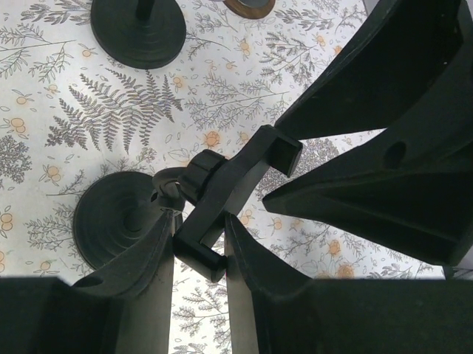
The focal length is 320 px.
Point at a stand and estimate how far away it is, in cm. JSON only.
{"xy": [138, 27], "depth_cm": 36.4}
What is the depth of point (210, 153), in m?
0.15
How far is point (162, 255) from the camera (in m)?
0.10
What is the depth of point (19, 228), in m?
0.30
